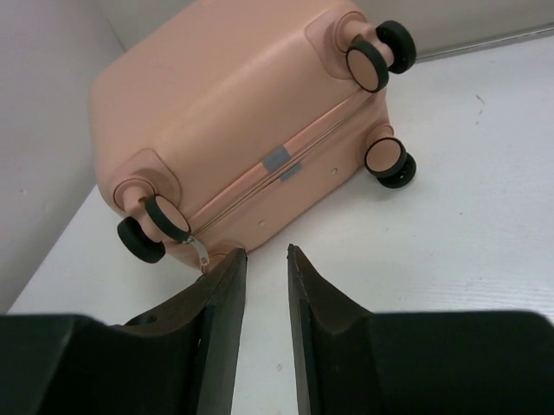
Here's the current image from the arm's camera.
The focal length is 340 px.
1. In pixel coordinates where y counts downward from the top row, which of the wheel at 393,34 or the zip at 330,133 has the larger y value?
A) the zip
B) the wheel
A)
2. Which of the image's two halves, right or left, should you print if you want the wheel in the print?
A) right
B) left
A)
3. If the caster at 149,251 were stacked directly on top of the wheel, which way would the caster have to shift sideways in the image: right or left?
A) right
B) left
A)
4. Someone faces the lens and wants the caster. Starting from the zip at 330,133, which way should they reach, their left or right?
A) left
B) right
B)
